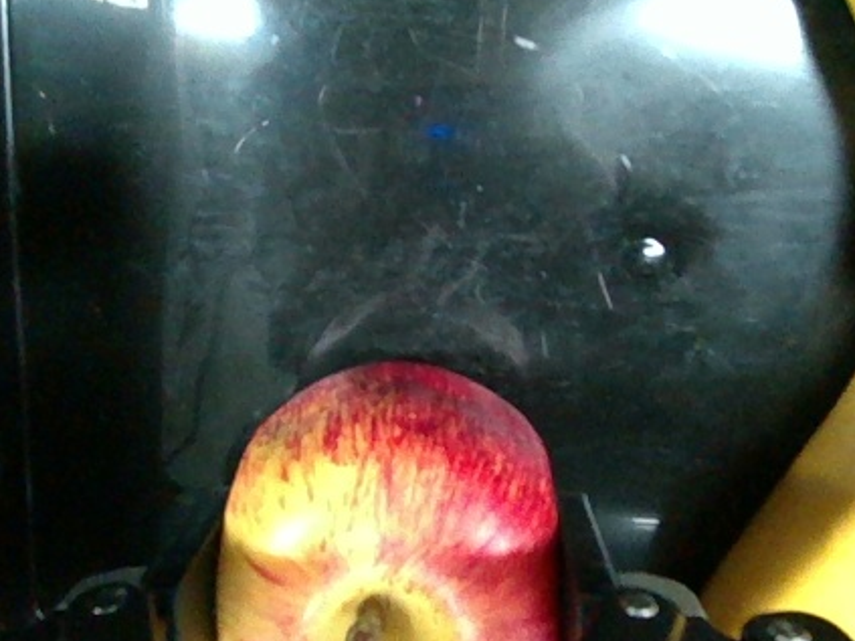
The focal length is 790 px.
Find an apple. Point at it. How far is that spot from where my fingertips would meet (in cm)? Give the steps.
Where the fingertips would meet: at (393, 557), depth ≈ 16.4 cm
Apple: at (389, 571), depth ≈ 12.6 cm
Ahead = object depth - fingertip depth = 12.6 - 16.4 = -3.8 cm
Right of the fingertips ≈ 0.2 cm
Down from the fingertips ≈ -1.2 cm
Distance = √(ahead² + right² + down²) = √((-3.8)² + 0.2² + (-1.2)²) = 4.0 cm
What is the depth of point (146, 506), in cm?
19.6
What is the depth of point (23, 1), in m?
0.174
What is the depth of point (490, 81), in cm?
17.3
